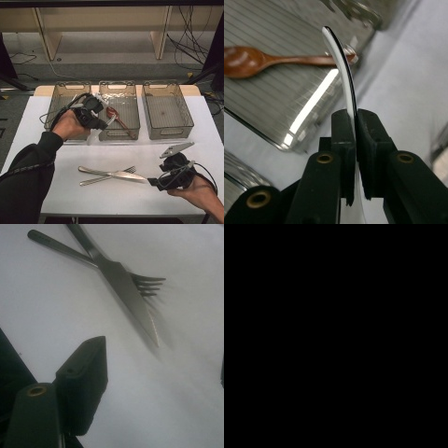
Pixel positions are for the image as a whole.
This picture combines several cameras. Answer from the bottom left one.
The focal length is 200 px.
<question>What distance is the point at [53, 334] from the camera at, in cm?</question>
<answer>approx. 21.4 cm</answer>
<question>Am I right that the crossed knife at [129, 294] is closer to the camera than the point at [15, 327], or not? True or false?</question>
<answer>true</answer>
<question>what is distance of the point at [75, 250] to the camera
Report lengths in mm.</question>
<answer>approx. 238 mm</answer>
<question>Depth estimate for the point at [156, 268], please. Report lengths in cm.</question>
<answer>approx. 20.2 cm</answer>
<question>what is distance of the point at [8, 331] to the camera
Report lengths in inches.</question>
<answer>approx. 9.1 in</answer>
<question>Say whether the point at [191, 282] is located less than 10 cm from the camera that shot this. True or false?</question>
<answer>false</answer>
